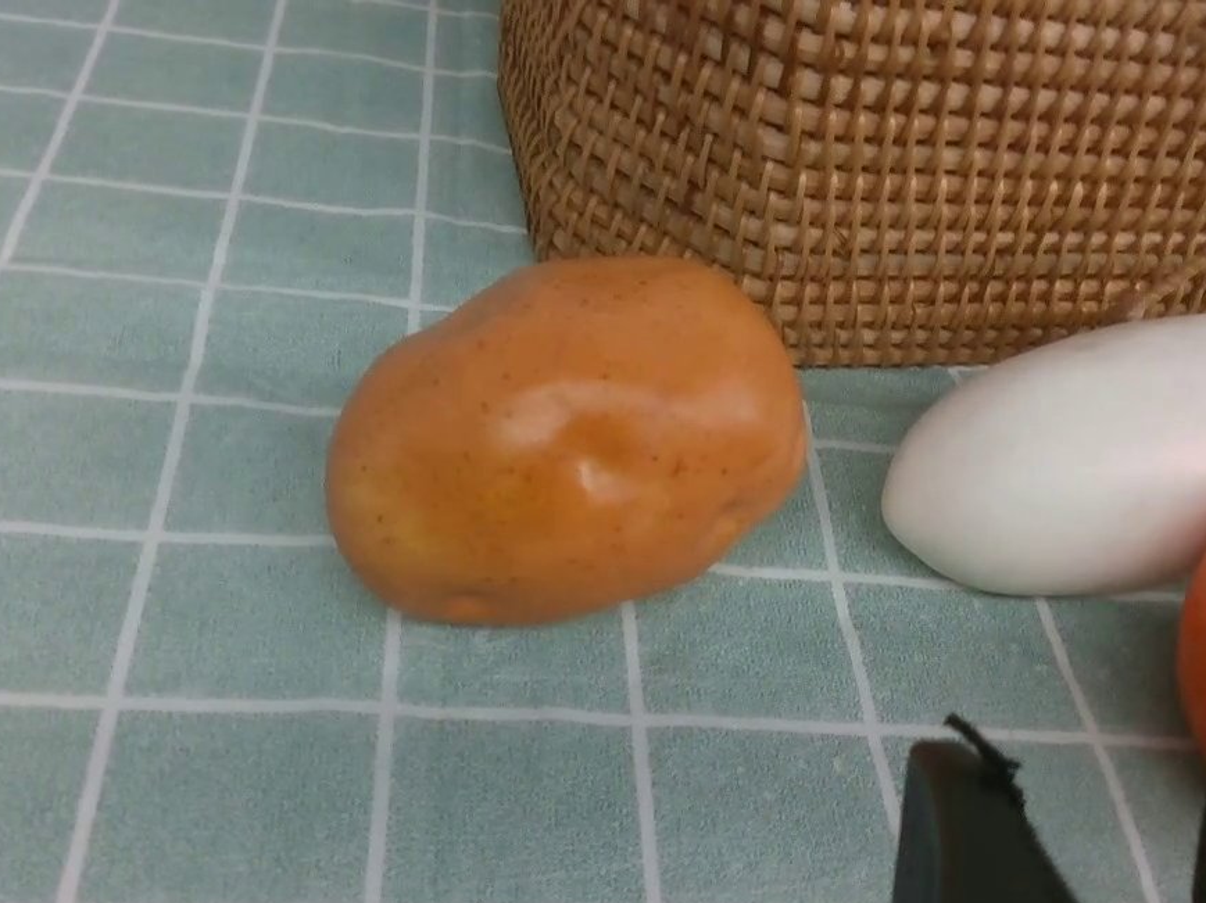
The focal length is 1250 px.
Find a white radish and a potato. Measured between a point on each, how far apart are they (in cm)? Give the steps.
White radish: at (1135, 451), depth ≈ 26.0 cm
Potato: at (566, 437), depth ≈ 21.6 cm
Gap in the image plane ≈ 11.6 cm
Depth gap = 26.0 - 21.6 = 4.4 cm
Total distance = sqrt(gap in the image plane^2 + depth gap^2) = sqrt(11.6^2 + 4.4^2) = 12.4 cm
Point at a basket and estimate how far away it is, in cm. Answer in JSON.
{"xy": [969, 154], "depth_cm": 28.4}
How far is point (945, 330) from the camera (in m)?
0.323
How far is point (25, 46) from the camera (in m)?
0.372
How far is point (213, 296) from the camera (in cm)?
30.8
